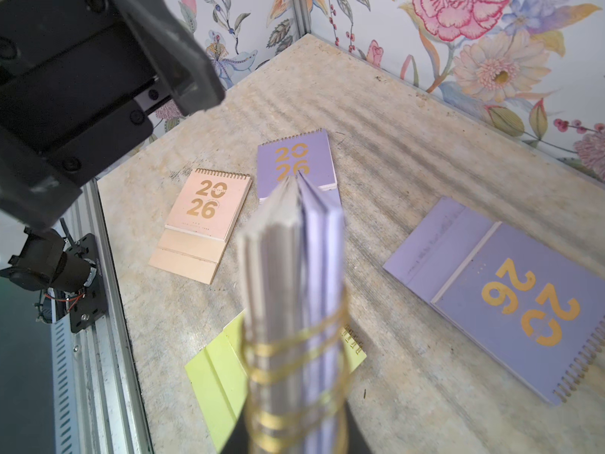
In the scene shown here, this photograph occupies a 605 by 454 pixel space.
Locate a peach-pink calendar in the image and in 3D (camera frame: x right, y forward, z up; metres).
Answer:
(207, 212), at (-0.194, 0.500, 0.028)

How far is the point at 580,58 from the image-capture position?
0.339 m

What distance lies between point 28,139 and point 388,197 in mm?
439

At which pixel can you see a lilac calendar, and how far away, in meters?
[297,161], 0.509 meters

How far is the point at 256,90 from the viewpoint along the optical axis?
67.0 cm

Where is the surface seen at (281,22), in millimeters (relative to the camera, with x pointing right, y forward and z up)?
(-62, 697, 540)

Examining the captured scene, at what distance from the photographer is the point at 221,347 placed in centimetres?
37.1

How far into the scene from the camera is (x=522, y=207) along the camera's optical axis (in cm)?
39.9

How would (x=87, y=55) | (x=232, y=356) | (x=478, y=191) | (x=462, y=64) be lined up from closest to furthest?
(x=87, y=55)
(x=232, y=356)
(x=478, y=191)
(x=462, y=64)

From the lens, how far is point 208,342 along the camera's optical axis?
0.399 m

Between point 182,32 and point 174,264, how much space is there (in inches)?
17.88

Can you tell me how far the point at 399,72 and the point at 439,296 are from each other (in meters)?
0.465

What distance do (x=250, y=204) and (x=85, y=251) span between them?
37.5cm

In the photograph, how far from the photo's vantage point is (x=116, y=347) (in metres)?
0.426

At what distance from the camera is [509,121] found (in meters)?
0.458

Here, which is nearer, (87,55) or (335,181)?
(87,55)

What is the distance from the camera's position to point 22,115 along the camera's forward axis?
0.329 ft

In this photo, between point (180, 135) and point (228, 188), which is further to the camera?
point (180, 135)

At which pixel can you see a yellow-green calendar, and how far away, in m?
(218, 373), 0.358 m

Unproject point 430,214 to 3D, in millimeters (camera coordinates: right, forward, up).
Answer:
(202, 419, 19)
